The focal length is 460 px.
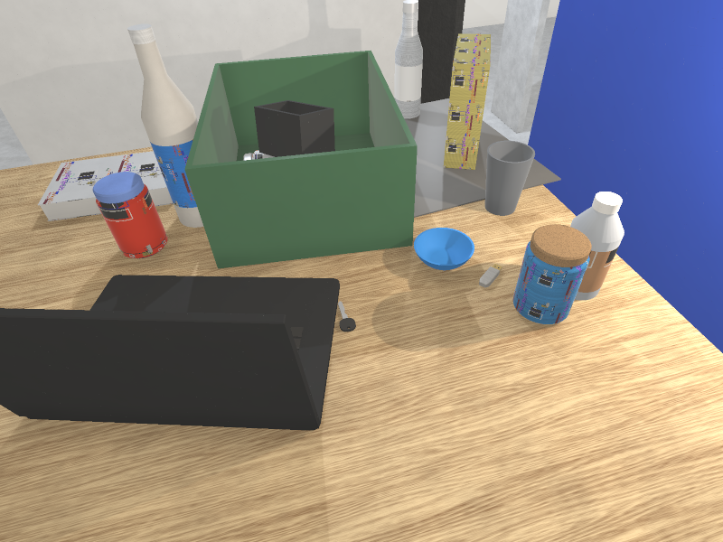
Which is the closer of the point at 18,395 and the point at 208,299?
the point at 18,395

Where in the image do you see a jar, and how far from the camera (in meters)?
[551, 273], 0.534 meters

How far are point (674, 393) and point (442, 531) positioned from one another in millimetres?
310

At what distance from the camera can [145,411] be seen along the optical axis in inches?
18.99

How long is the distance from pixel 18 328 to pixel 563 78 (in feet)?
3.793

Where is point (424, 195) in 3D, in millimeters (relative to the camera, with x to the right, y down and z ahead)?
(112, -135, 822)

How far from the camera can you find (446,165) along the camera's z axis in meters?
0.886

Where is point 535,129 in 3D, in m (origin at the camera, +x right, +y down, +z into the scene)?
(0.467, -0.380, 1.238)

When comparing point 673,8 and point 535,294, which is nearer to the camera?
point 535,294

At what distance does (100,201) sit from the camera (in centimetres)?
65.6

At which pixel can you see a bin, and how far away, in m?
(294, 128), 0.686 m

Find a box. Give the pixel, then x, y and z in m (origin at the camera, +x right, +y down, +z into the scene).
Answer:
[467, 100], at (0.183, -0.294, 0.795)

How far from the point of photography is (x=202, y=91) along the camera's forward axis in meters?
1.261

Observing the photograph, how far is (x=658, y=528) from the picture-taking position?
416 millimetres

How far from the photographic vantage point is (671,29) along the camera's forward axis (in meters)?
0.797

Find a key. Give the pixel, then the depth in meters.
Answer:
(346, 321), 0.609 meters

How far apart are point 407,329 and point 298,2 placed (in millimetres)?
986

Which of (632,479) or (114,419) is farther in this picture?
(114,419)

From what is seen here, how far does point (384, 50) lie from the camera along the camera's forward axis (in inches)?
51.81

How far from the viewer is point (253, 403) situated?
0.448 metres

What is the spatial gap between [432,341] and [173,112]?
483mm
